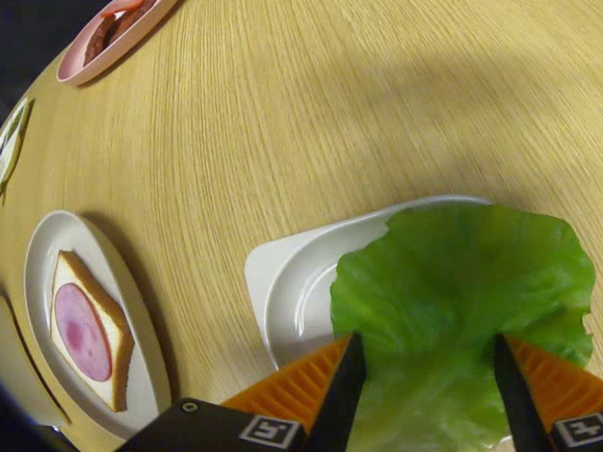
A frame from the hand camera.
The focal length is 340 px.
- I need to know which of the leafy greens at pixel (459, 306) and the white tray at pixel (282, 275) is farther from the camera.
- The white tray.
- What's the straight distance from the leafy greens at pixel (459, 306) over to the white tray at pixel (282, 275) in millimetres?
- 88 millimetres.
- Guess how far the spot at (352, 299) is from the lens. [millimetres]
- 144 millimetres.
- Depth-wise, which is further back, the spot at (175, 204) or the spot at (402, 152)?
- The spot at (175, 204).
